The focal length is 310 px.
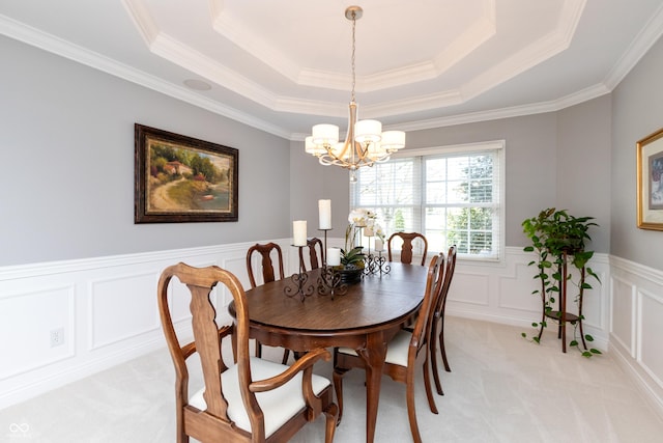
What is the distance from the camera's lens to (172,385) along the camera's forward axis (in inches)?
92.0

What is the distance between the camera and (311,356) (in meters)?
1.31

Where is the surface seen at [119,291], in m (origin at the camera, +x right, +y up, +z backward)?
(-1.82, -0.60, -2.70)

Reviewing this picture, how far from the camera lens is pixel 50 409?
2.07 meters

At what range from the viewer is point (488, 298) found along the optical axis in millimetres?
3740

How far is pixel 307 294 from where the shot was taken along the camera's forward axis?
6.77 feet

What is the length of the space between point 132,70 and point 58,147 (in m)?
0.90

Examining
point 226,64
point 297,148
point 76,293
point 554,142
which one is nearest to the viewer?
point 76,293

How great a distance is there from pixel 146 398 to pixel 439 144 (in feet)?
12.8

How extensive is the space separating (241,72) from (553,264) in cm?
364

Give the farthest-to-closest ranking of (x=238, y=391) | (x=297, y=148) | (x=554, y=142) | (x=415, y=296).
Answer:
(x=297, y=148) → (x=554, y=142) → (x=415, y=296) → (x=238, y=391)

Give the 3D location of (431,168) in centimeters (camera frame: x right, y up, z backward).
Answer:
(131, 69, -411)

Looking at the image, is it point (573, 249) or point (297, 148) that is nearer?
point (573, 249)

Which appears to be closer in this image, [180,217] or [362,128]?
[362,128]

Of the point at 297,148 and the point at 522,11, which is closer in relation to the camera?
the point at 522,11

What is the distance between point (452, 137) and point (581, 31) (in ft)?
5.86

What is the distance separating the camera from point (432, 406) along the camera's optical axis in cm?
202

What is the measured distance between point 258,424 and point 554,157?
3.83m

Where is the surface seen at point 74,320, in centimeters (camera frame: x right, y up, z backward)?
(-199, -76, -242)

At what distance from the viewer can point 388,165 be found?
4.38 m

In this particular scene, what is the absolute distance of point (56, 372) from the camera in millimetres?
2326

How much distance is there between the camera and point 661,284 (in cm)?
206

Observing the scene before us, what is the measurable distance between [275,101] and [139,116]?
141 cm
